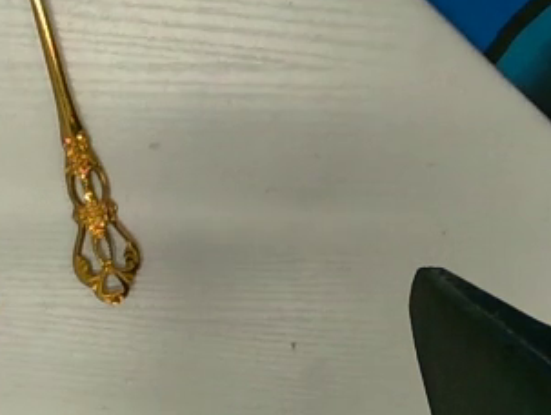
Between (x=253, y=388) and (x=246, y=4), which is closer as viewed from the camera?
(x=246, y=4)

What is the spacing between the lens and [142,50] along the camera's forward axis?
0.253 metres

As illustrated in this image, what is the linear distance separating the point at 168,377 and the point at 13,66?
0.130 meters

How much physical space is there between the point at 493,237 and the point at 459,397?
16.3 centimetres

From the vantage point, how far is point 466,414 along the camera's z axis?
0.387 ft

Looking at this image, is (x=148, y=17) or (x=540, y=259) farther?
(x=540, y=259)

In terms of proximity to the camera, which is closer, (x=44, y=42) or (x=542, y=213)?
(x=44, y=42)

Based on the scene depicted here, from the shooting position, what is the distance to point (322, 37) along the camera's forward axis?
0.258 m

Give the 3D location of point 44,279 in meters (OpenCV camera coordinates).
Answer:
(-0.087, 0.027, 0.264)

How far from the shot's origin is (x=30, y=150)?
256 millimetres

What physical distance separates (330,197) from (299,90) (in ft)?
0.135

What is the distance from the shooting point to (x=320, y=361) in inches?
10.91

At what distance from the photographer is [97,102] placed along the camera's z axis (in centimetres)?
25.5

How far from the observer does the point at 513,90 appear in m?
0.266

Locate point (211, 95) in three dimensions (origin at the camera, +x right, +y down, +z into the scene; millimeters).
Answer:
(-23, -41, 258)

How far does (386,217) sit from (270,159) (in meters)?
0.049

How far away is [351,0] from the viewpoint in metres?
0.256

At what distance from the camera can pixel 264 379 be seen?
277 millimetres

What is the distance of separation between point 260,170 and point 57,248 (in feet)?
0.268

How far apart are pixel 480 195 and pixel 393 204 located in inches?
1.30

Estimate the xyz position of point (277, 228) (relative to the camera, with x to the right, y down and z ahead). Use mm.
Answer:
(0, 8, 267)
